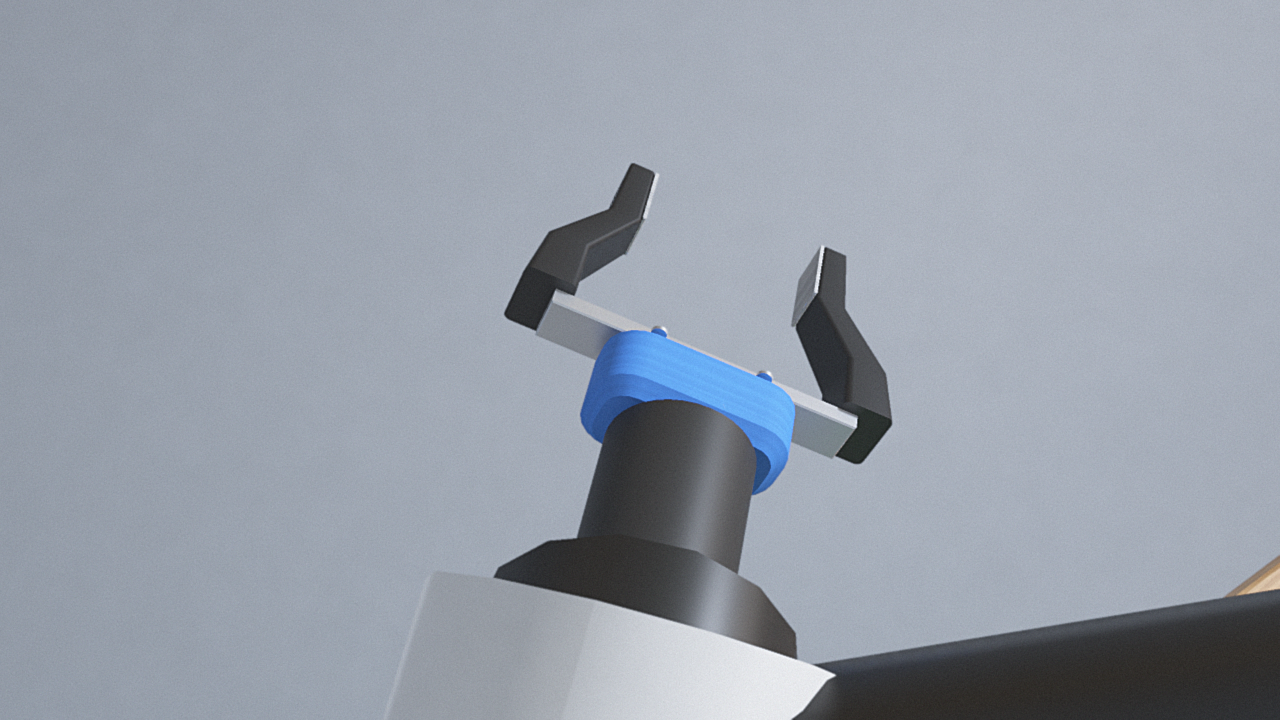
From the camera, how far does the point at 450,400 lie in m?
1.69

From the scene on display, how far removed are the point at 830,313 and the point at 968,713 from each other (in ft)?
0.70

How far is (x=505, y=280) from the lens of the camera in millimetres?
1729

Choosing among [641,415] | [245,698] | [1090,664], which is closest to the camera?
[1090,664]

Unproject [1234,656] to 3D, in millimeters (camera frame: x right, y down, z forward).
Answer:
(111, 56, 293)

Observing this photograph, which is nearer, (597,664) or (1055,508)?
(597,664)

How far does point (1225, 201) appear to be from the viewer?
1754mm

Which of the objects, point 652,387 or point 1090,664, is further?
point 652,387

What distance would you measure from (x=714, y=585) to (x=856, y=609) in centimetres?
130.3

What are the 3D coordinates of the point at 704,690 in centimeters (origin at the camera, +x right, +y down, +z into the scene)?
(1.3, 6.5, 30.8)

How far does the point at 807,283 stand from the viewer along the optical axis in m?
0.52

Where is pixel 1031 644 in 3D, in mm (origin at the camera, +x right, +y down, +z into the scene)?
(79, 57, 316)

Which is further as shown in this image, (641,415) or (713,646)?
(641,415)

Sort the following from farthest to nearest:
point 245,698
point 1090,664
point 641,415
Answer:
point 245,698
point 641,415
point 1090,664

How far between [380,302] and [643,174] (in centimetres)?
124.7

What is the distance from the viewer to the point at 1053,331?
1.71 meters

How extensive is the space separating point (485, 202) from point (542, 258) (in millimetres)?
1308

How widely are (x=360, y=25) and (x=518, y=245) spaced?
328mm

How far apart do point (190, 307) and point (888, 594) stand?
2.681 ft

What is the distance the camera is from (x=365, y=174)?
1761mm

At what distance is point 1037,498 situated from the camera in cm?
166.6

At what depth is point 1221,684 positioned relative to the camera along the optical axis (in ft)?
0.95

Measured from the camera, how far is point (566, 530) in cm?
165.6
